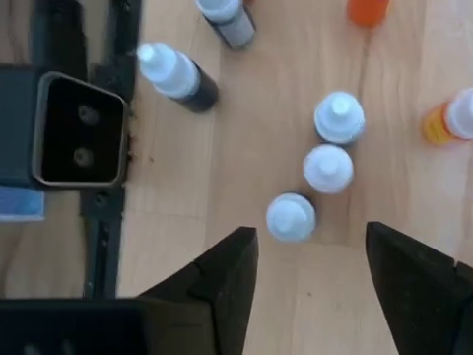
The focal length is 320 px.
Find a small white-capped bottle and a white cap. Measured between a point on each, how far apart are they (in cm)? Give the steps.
Small white-capped bottle: at (338, 114), depth ~ 10.5 cm
White cap: at (327, 163), depth ~ 10.8 cm
Difference in the image plane ~ 1.6 cm
Depth difference = 10.8 - 10.5 = 0.3 cm
Distance = sqrt(difference in the image plane**2 + depth difference**2) = sqrt(1.6**2 + 0.3**2) = 1.6 cm
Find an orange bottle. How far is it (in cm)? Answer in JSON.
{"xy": [363, 18], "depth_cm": 14.0}
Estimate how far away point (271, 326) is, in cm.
15.1
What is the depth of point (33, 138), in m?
0.110
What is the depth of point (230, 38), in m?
0.144
